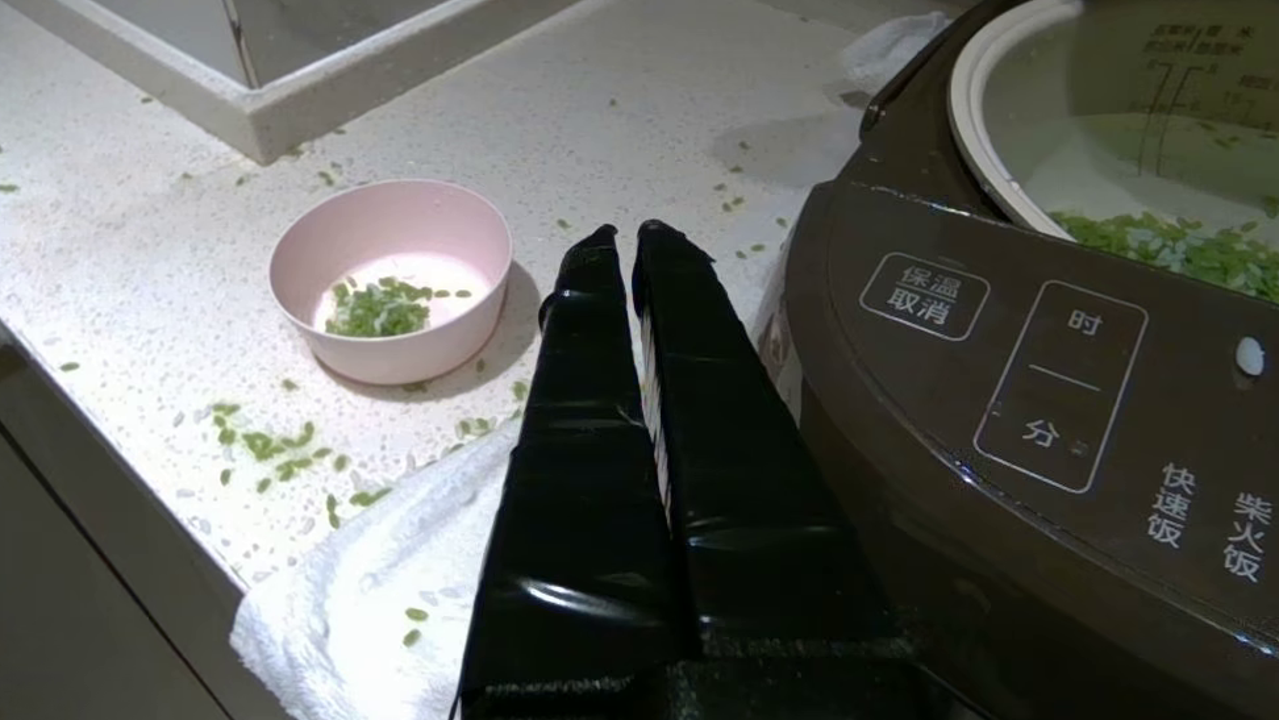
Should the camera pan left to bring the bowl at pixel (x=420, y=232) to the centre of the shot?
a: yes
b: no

a

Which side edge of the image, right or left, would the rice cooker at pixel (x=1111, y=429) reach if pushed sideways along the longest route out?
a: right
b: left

b

